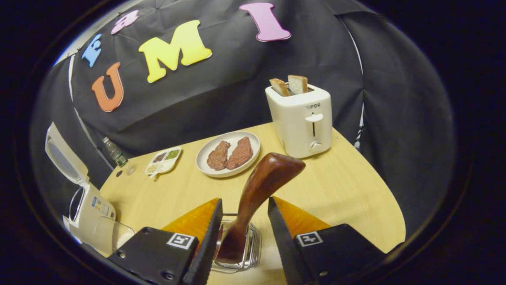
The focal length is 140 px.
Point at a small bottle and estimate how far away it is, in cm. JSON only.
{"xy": [122, 158], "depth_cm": 48.2}
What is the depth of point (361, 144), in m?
0.682
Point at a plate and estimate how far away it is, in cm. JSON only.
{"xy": [230, 137], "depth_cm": 50.3}
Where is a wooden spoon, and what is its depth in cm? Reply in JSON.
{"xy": [260, 182], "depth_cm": 10.5}
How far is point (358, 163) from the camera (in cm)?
24.1
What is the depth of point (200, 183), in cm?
36.2
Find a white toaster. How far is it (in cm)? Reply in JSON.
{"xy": [301, 111], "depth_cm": 25.2}
